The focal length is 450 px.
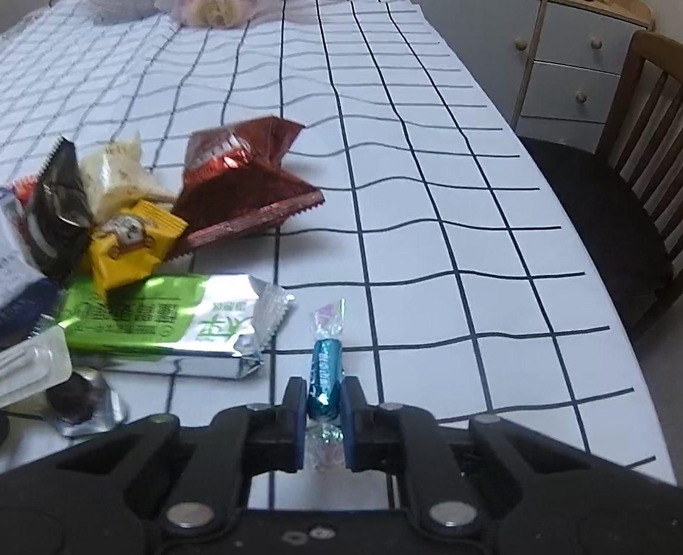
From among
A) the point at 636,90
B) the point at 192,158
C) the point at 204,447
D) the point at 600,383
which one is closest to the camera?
the point at 204,447

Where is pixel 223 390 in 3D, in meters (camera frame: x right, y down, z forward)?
(-0.052, 0.050, 0.188)

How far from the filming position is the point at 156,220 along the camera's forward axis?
0.684 ft

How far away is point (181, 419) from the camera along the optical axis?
0.177 metres

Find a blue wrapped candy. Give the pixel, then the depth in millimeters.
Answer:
[326, 372], 139 millimeters

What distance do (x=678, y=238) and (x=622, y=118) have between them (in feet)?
0.985

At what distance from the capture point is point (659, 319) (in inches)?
29.76

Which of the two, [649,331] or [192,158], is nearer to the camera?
[192,158]

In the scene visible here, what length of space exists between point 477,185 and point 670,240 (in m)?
0.725

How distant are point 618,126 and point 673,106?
0.167 m

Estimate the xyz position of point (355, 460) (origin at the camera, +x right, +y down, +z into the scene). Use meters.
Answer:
(0.003, 0.042, 0.095)

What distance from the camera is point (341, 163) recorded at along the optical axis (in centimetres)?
29.1

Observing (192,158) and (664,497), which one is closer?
(664,497)

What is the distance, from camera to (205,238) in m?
0.211

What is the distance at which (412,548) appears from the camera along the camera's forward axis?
0.166 feet

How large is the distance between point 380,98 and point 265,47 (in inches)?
6.63

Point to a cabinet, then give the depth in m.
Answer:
[543, 31], 0.706 m

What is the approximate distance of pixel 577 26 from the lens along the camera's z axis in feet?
2.273

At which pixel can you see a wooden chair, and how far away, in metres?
(680, 163), 0.687 metres

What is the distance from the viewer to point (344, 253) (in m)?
0.241
